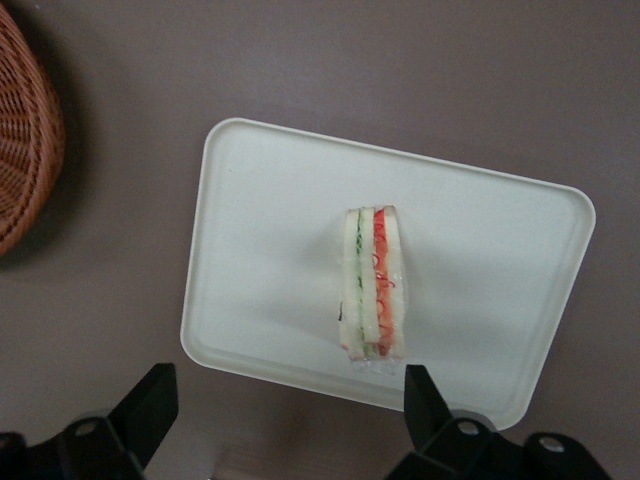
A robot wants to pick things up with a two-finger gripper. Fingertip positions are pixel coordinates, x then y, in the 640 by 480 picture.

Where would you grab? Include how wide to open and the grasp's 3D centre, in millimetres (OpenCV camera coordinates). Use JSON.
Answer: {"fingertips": [[324, 306], [421, 307]], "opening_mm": 82, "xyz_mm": [42, 52, 330]}

